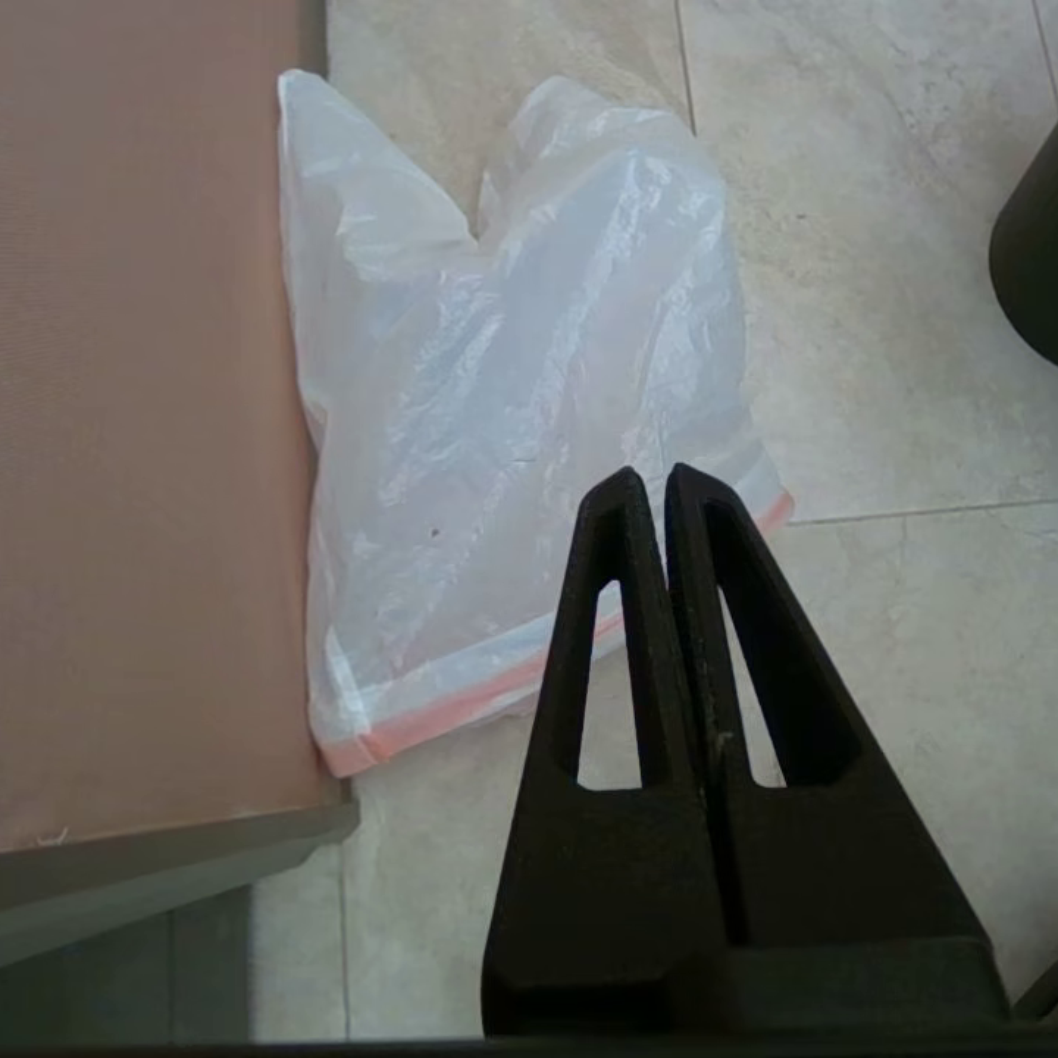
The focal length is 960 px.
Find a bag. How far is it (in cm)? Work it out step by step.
Position in the image: (522, 354)
Opposite edges: (308, 424), (742, 399)
Size in pixels = √((742 - 308)² + (424 - 399)²) = 435 px
Actual size ≈ 27.0 cm
Depth = focal length · actual size / size in pixels = 960 · 27.0 / 435 = 59.6 cm
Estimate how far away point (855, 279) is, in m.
0.76
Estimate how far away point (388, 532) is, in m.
0.57
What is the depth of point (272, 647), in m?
0.52
